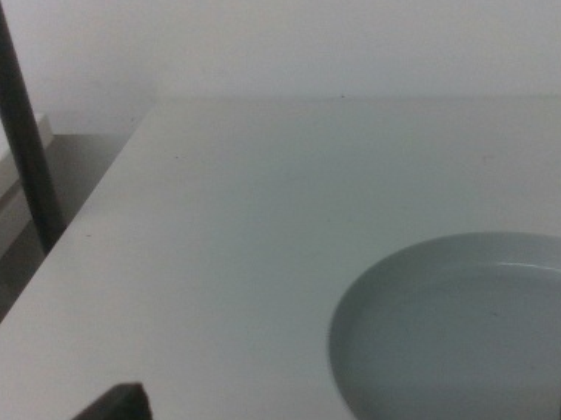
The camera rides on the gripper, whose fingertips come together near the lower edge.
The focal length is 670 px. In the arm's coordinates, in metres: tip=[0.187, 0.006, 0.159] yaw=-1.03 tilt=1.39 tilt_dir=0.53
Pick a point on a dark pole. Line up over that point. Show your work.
Dark pole: at (9, 110)
Spot straight below the gripper: below the picture
Error right in the picture ≈ -0.198 m
Error up in the picture ≈ 0.305 m
Picture right, in the arm's axes = (cos(yaw), sin(yaw)) = (cos(-1.03), sin(-1.03)) = (0.515, -0.857)
Picture up, in the arm's axes = (-sin(yaw), cos(yaw)) = (0.857, 0.515)
Move = error right × picture right + error up × picture up = -0.198 × (0.515, -0.857) + 0.305 × (0.857, 0.515) = (0.159, 0.327) m
New position = tip + move = (0.187, 0.006) + (0.159, 0.327) = (0.346, 0.333) m
Distance to move = √(0.159² + 0.327²) = 0.364 m
Lined up before the move (within 0.02 m)? 0.364 ≥ 0.02, so no
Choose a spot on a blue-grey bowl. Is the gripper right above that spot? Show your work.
Blue-grey bowl: at (535, 361)
Spot straight below the gripper: below the picture
Error right in the picture ≈ 0.089 m
Error up in the picture ≈ 0.158 m
Picture right, in the arm's axes = (cos(yaw), sin(yaw)) = (cos(-1.03), sin(-1.03)) = (0.515, -0.857)
Picture up, in the arm's axes = (-sin(yaw), cos(yaw)) = (0.857, 0.515)
Move = error right × picture right + error up × picture up = 0.089 × (0.515, -0.857) + 0.158 × (0.857, 0.515) = (0.181, 0.005) m
New position = tip + move = (0.187, 0.006) + (0.181, 0.005) = (0.368, 0.011) m
Distance to move = √(0.181² + 0.005²) = 0.181 m
Lined up (within 0.02 m)? 0.181 ≥ 0.02, so no
